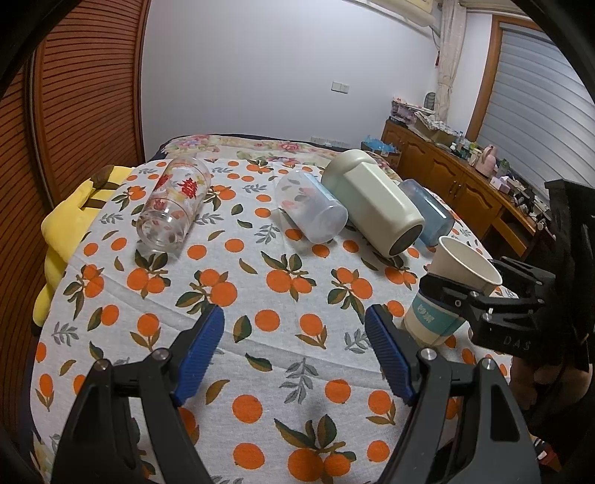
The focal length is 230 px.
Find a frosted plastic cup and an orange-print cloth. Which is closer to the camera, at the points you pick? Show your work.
Frosted plastic cup: at (311, 205), depth ~ 24.0 cm
Orange-print cloth: at (294, 400), depth ~ 13.7 cm
Comparison: 13.7 < 24.0
Answer: orange-print cloth
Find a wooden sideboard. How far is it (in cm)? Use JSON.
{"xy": [490, 214], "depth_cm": 101.8}
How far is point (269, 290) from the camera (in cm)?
20.6
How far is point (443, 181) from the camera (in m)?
1.401
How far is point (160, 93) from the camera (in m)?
1.434
